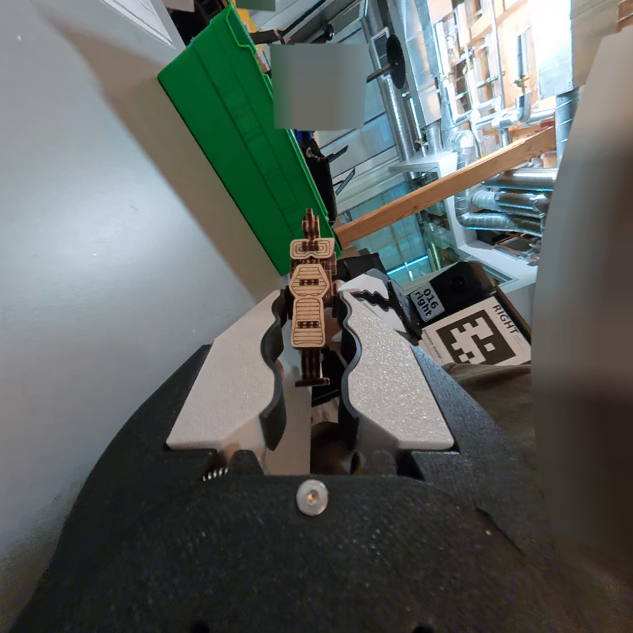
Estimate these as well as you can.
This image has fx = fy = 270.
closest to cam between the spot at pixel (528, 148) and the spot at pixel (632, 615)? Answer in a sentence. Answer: Weighing the spot at pixel (528, 148) against the spot at pixel (632, 615) for camera distance, the nearer is the spot at pixel (632, 615).
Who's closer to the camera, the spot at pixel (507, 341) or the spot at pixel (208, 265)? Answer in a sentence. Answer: When the spot at pixel (507, 341) and the spot at pixel (208, 265) are compared by distance to the camera, the closer is the spot at pixel (208, 265).
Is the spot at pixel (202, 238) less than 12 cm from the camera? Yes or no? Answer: No
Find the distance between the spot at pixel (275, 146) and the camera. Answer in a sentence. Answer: The spot at pixel (275, 146) lies at roughly 31 cm from the camera.
